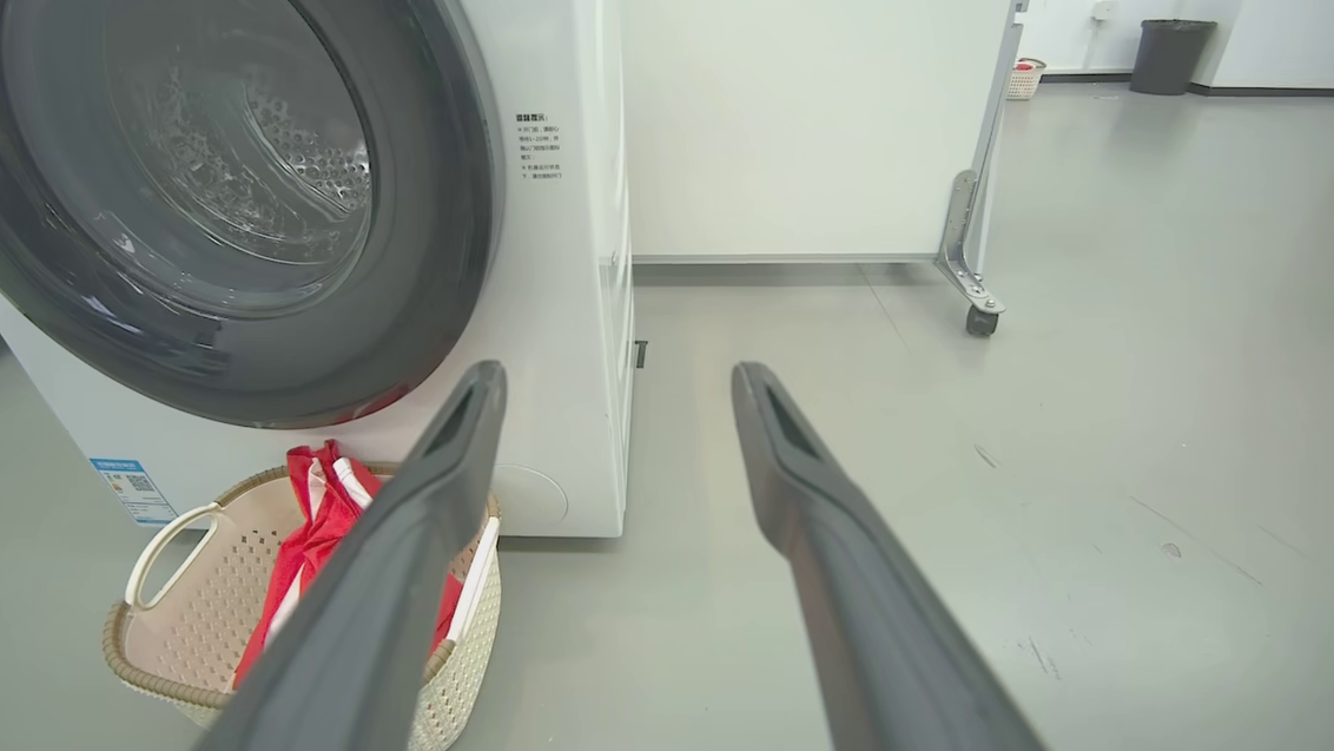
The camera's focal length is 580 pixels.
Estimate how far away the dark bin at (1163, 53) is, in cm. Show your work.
True span ~ 23.7 cm
Edges: (1139, 49), (1198, 61)
Span in pixels = sqrt((1198 - 1139)**2 + (61 - 49)**2) = 60 px
Distance = focal length * true span / span in pixels = 580 * 23.7 / 60 = 229.1 cm
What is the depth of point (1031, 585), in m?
0.564
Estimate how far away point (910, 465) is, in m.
0.718
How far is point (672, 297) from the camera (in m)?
1.147
